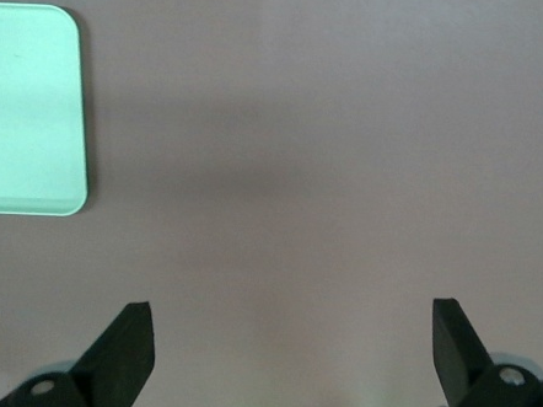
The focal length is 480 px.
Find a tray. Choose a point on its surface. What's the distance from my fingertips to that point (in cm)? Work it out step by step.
Where the fingertips would meet: pixel (293, 309), depth ≈ 16.4 cm
Tray: pixel (6, 114), depth ≈ 59.6 cm
Forward = object depth - fingertip depth = 59.6 - 16.4 = 43.2 cm
Right of the fingertips ≈ -39.2 cm
Down from the fingertips ≈ -8.6 cm
Straight-line distance = √(forward² + right² + down²) = √(43.2² + (-39.2)² + (-8.6)²) = 59.0 cm
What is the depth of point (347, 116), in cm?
59.9
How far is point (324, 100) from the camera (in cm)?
59.5
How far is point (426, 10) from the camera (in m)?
0.572
